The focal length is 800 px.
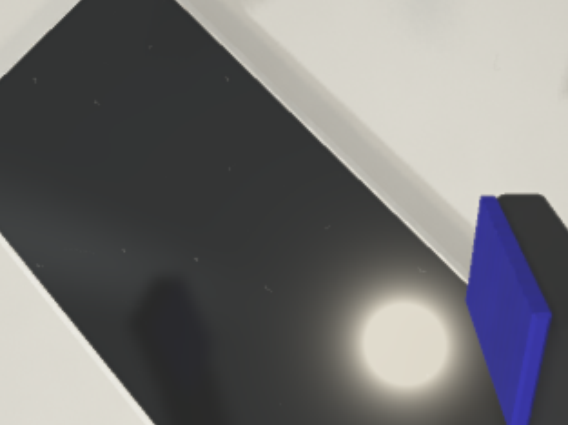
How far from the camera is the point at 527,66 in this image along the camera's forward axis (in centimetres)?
17.2

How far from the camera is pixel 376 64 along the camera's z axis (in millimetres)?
179

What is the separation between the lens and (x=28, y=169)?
7.14 inches

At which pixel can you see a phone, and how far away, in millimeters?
[245, 296], 166 millimeters

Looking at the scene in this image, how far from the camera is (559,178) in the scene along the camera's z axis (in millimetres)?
167

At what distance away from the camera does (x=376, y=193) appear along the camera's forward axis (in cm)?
16.5

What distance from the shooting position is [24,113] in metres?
0.184

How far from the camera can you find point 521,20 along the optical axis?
17.4cm
